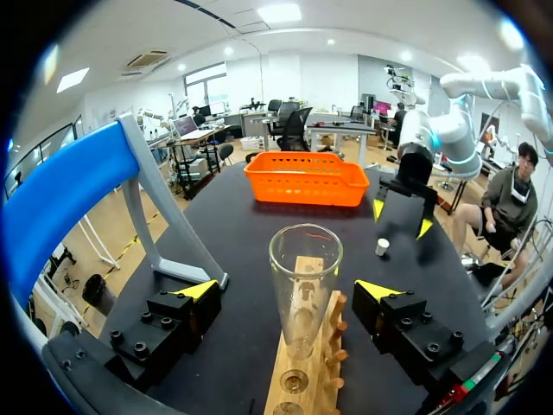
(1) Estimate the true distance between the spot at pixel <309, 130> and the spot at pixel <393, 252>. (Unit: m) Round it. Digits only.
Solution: 1.5
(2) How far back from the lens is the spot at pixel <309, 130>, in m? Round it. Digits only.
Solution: 1.5
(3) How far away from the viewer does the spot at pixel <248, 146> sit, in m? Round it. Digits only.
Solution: 3.5
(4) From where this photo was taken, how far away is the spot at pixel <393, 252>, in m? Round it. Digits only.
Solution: 0.3
